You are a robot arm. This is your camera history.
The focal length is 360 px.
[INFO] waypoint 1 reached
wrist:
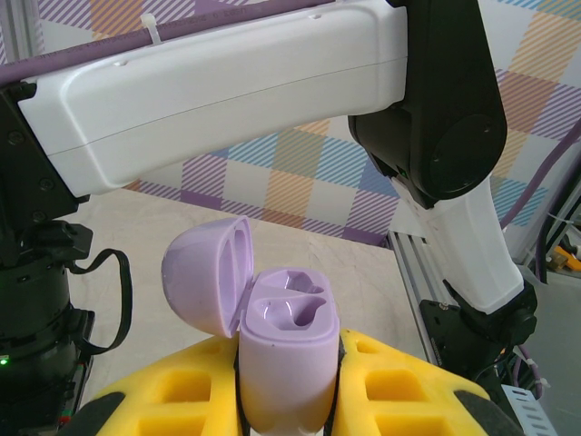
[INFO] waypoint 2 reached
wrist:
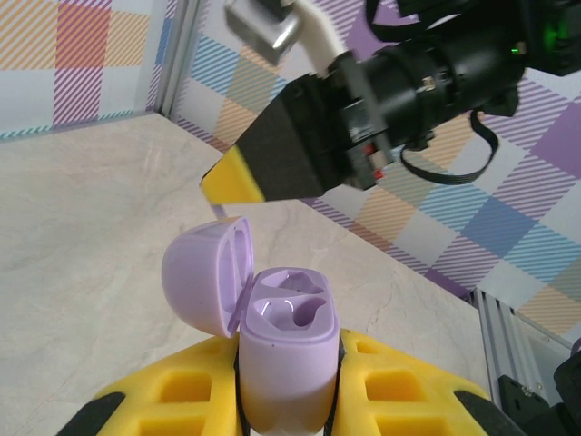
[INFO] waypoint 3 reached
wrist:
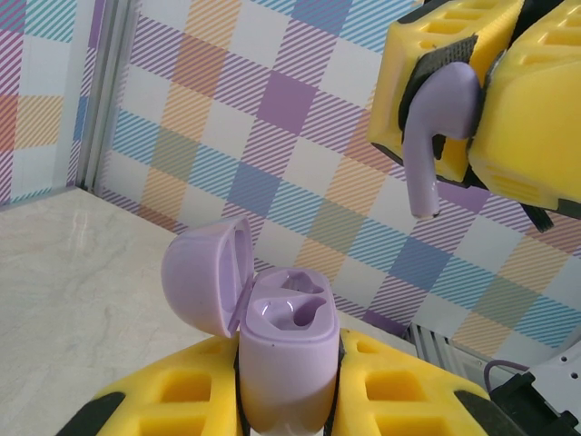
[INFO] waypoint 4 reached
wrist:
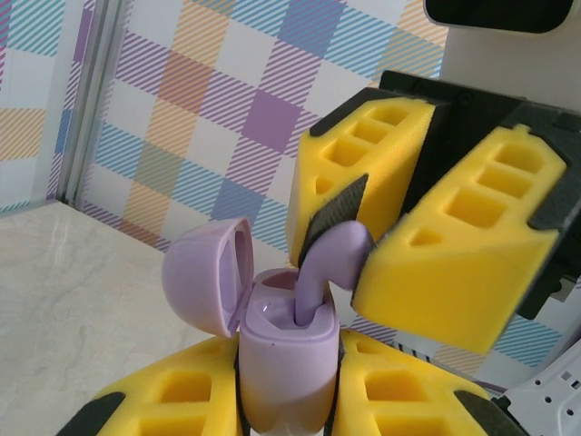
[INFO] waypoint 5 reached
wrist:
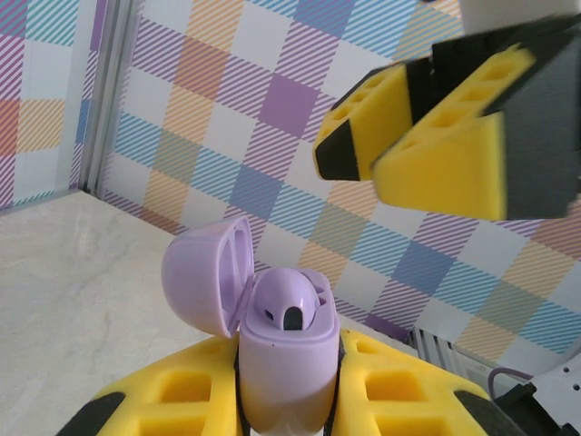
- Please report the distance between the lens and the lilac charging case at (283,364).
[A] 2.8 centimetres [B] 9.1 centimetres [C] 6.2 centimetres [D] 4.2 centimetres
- C
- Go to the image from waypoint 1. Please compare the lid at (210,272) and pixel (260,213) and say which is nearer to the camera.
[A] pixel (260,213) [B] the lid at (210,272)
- B
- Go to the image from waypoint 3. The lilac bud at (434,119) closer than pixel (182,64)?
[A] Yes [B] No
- A
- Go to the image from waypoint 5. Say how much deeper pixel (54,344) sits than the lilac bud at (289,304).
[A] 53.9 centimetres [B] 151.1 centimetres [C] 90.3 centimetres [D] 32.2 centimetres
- D
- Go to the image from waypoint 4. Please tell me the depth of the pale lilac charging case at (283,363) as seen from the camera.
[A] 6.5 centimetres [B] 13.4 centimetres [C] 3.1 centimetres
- A
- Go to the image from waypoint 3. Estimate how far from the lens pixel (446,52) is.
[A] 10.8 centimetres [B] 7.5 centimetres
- B
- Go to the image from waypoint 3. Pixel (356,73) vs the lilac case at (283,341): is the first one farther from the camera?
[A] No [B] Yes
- B
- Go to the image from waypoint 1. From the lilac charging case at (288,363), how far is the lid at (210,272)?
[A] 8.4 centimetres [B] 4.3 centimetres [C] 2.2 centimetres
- C
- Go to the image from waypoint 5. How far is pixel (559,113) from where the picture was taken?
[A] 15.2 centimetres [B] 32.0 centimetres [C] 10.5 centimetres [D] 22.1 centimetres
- C
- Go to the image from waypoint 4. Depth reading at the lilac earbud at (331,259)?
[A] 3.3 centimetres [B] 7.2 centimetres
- B
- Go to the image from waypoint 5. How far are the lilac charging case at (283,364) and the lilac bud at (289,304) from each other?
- 1.0 centimetres.
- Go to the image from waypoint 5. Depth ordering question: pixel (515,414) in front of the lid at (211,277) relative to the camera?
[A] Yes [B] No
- B
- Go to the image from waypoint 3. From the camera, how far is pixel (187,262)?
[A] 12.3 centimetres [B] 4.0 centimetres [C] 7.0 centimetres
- C
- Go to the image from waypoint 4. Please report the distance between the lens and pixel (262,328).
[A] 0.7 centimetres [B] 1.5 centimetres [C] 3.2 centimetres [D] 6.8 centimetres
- D
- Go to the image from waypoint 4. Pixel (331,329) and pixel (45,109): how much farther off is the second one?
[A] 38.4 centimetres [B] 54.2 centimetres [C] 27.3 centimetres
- B
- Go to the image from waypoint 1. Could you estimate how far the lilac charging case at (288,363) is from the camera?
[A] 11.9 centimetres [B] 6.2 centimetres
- B
